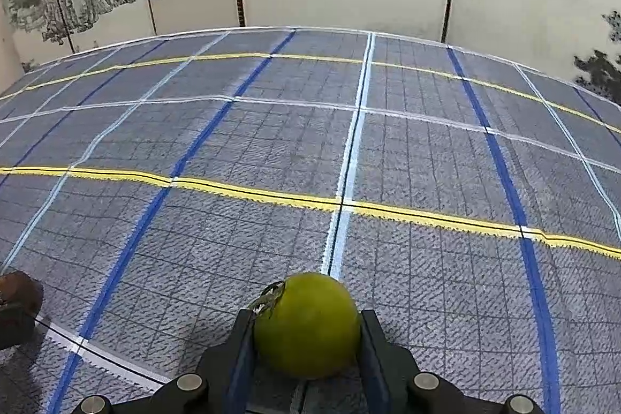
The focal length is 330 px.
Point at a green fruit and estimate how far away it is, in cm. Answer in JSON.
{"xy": [305, 324], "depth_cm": 9.7}
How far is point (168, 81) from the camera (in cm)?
29.7
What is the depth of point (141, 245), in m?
0.157
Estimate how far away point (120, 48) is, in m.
0.432
